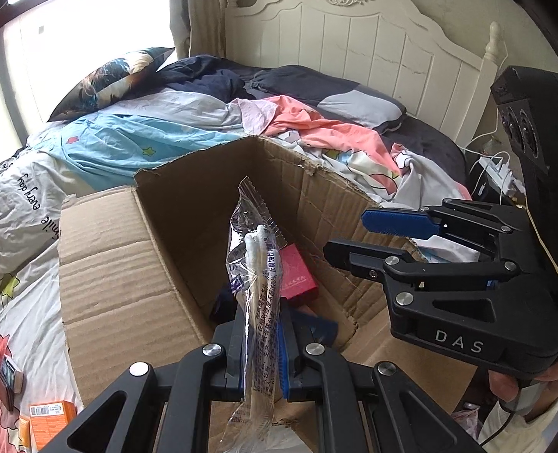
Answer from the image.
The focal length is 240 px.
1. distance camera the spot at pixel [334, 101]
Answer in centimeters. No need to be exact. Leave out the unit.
75
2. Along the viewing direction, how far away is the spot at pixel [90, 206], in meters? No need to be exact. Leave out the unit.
0.16
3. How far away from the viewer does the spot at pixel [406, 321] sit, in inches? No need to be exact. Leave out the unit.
3
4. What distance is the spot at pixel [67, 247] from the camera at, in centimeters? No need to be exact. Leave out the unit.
12
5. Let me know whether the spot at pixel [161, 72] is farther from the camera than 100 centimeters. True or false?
False
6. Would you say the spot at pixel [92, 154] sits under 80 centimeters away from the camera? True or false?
True
